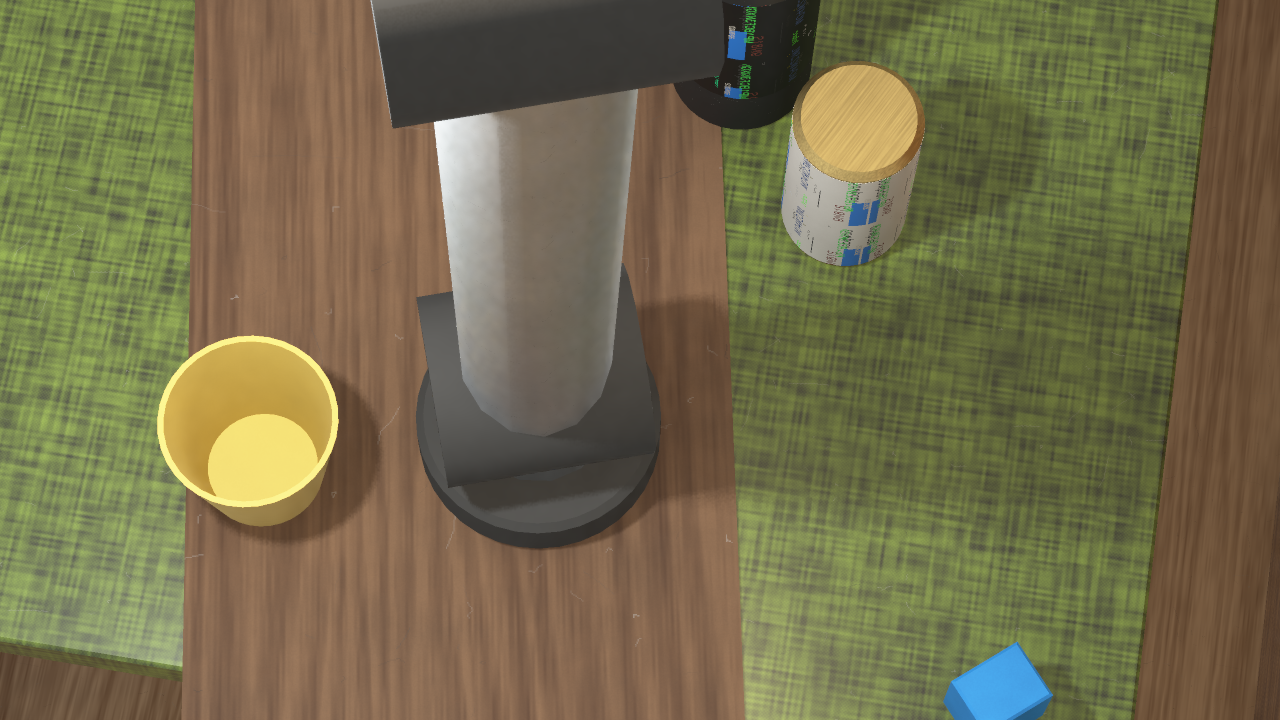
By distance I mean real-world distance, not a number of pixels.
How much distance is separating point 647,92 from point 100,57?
29.5 cm

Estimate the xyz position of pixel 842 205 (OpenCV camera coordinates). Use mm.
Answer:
(102, -78, 1644)

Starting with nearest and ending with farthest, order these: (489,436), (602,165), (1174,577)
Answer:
(602,165)
(489,436)
(1174,577)

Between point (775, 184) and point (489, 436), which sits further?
point (775, 184)

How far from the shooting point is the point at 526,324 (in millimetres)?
1343

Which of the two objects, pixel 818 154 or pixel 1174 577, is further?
pixel 1174 577

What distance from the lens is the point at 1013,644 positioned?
5.290ft

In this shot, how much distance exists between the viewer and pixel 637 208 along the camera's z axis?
173.4 centimetres

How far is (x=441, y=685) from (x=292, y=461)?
0.462 feet

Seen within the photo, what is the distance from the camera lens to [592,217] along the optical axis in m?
1.205

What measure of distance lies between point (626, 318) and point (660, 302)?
15.3 centimetres

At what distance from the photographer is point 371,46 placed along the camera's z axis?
1765 millimetres

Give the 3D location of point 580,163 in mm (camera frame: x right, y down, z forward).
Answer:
(-20, -67, 1124)

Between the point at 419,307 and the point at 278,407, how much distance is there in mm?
138

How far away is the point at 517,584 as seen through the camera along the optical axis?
1664 mm

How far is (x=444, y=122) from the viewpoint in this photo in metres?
1.120

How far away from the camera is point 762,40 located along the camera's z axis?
64.81 inches
